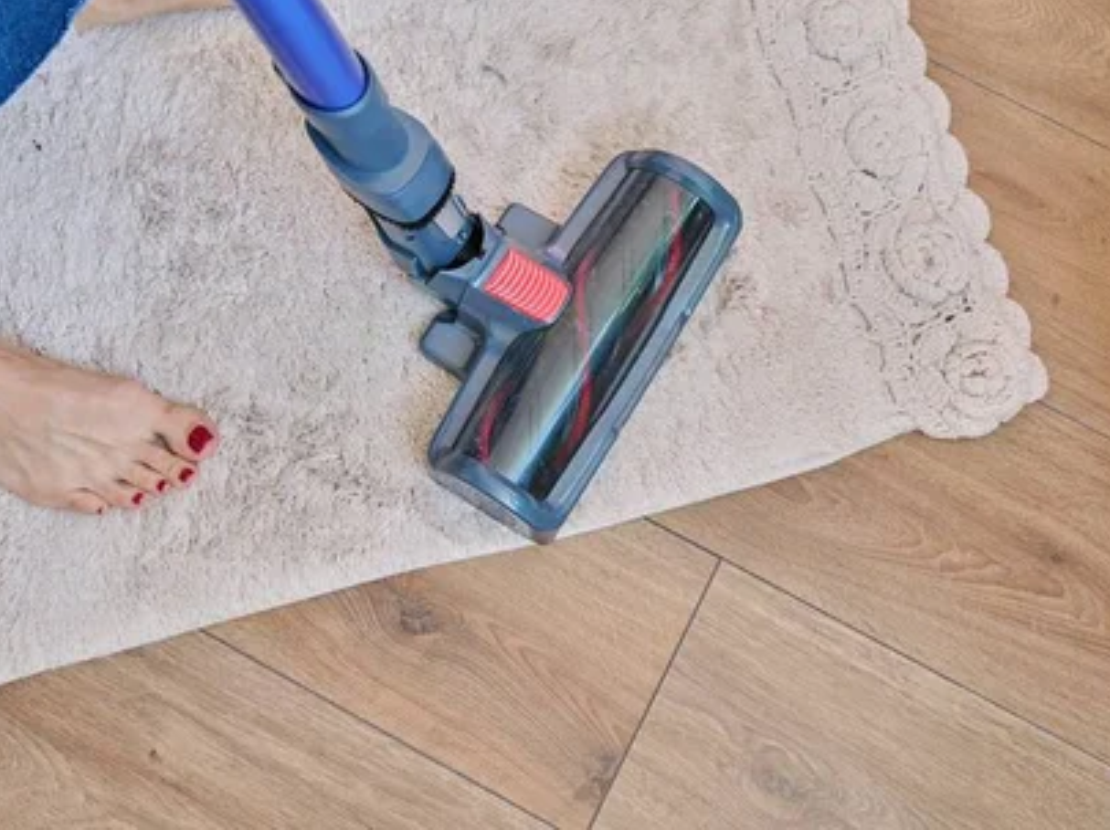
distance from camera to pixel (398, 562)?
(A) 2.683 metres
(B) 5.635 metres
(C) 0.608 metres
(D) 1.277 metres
(D)

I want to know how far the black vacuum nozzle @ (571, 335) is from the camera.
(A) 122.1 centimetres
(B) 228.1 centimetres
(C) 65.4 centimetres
(A)

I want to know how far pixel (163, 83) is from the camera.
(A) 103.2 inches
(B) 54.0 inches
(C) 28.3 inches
(B)

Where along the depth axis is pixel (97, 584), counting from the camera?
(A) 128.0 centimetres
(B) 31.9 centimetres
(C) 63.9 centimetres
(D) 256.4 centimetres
(A)

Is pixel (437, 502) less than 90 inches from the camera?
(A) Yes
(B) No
(A)

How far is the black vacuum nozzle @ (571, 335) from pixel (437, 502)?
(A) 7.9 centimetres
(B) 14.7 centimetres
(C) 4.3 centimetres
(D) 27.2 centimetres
(B)

